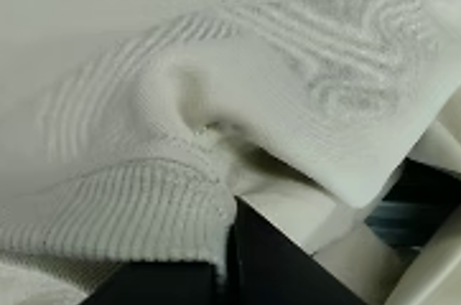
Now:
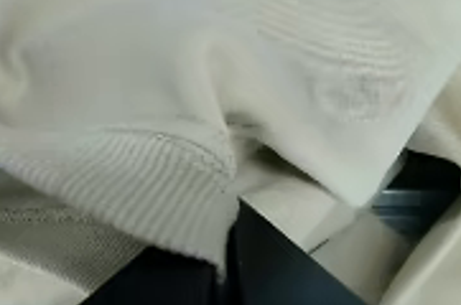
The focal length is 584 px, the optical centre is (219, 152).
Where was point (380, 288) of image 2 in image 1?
[372, 304]
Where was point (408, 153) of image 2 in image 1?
[407, 164]
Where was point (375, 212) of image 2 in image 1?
[369, 223]
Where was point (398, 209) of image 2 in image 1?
[391, 222]
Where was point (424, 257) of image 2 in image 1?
[425, 274]
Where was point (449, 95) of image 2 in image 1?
[455, 105]
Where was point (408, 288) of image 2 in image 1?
out of view
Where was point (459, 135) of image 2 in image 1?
out of view
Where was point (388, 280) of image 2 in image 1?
[380, 296]
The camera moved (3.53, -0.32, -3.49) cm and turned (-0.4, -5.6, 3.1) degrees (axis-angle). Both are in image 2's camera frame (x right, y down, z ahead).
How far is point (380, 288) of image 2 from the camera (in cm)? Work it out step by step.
In image 1: (372, 304)
Lens distortion: small
Without the rotation = (372, 304) rotated by (0.4, 5.6, -3.1) degrees = (443, 294)
Shift in x = 443 − 380 = 63 px
Pixels from centre = 443 − 219 = 224 px
Depth = (focal length × move right − pixels from centre × move ahead) ÷ shift = (584 × 3.53 − 224 × (-3.49)) ÷ 63 = (2061.52 − (-781.76)) ÷ 63 = 2843.28 ÷ 63 = 45.1 cm
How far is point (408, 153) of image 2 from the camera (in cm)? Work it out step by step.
In image 1: (407, 164)
Lens distortion: small
Without the rotation = (407, 164) rotated by (0.4, 5.6, -3.1) degrees = (472, 148)
Shift in x = 472 − 408 = 64 px
Pixels from centre = 472 − 219 = 253 px
Depth = (focal length × move right − pixels from centre × move ahead) ÷ shift = (584 × 3.53 − 253 × (-3.49)) ÷ 64 = (2061.52 − (-882.97)) ÷ 64 = 2944.49 ÷ 64 = 46.0 cm
